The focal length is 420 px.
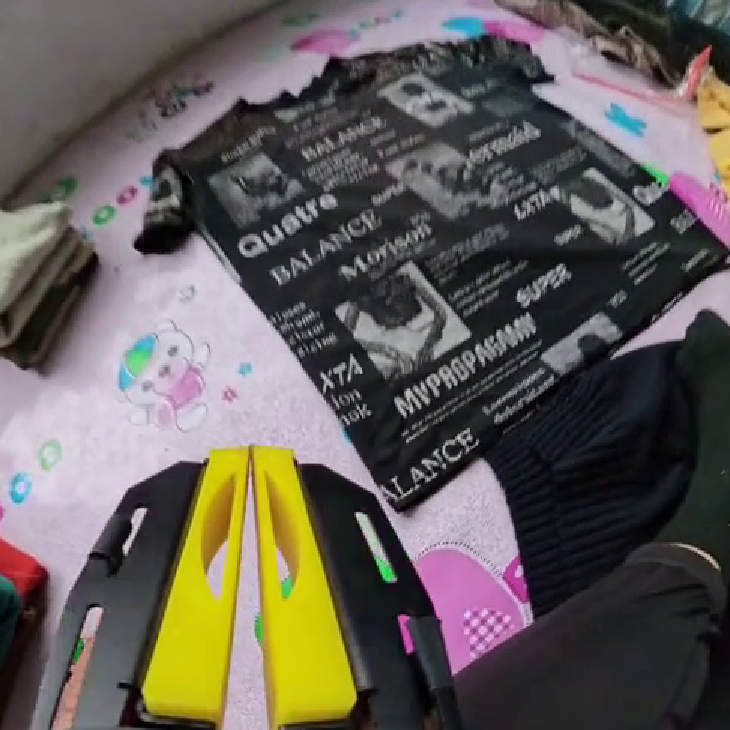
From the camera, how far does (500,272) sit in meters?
0.50

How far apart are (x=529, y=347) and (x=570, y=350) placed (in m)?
0.05

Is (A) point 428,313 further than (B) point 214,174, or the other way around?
(B) point 214,174

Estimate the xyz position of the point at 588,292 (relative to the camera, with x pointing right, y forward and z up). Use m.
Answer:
(0.266, 0.484, 0.093)

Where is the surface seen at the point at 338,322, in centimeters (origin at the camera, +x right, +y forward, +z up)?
(-2.8, 47.1, 4.7)

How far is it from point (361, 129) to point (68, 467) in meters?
0.62

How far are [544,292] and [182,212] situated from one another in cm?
46.7

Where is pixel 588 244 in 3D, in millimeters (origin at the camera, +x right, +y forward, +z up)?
(289, 518, 160)

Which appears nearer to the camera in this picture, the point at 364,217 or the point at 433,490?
the point at 433,490

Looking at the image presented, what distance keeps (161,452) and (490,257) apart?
0.44 meters

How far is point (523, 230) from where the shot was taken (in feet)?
1.72

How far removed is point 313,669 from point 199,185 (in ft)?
2.12

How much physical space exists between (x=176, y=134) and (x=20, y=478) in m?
0.62

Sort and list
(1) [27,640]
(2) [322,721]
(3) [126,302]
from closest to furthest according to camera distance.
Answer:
1. (2) [322,721]
2. (1) [27,640]
3. (3) [126,302]

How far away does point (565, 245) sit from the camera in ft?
1.69

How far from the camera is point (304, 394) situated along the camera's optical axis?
43.5cm

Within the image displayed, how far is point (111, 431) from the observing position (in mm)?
425

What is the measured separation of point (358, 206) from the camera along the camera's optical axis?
0.54 m

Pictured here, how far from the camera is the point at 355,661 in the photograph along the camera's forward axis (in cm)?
6.2

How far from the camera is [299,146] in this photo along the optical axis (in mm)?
597

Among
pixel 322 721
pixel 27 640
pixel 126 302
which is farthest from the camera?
pixel 126 302

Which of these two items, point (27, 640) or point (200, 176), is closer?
point (27, 640)

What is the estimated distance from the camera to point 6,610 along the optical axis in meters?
0.26
